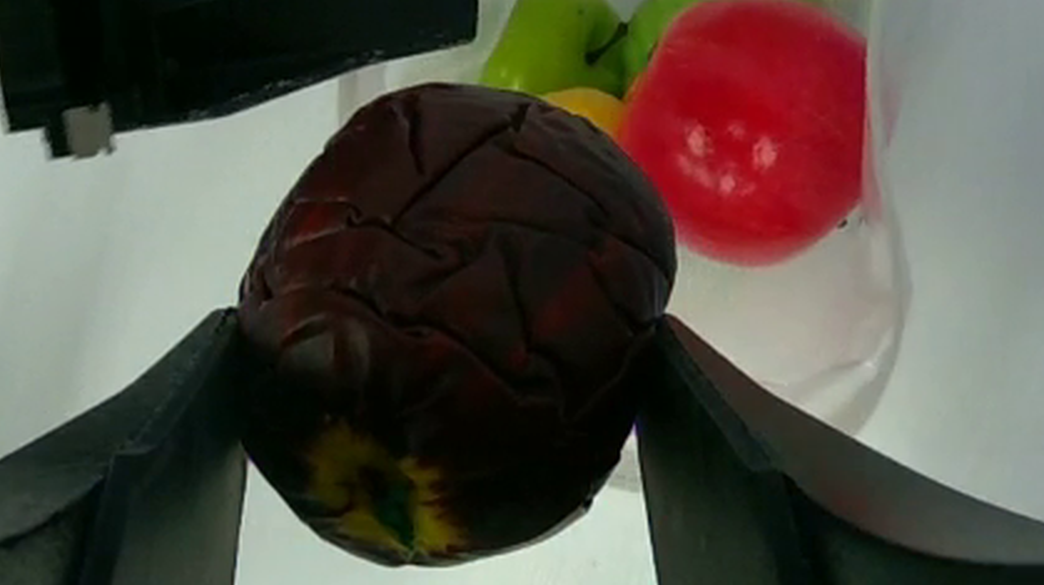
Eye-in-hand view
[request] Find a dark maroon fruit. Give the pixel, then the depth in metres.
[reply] x=454, y=322, 0.12 m
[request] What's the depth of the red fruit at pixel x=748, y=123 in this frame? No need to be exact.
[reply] 0.28 m
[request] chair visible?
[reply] no
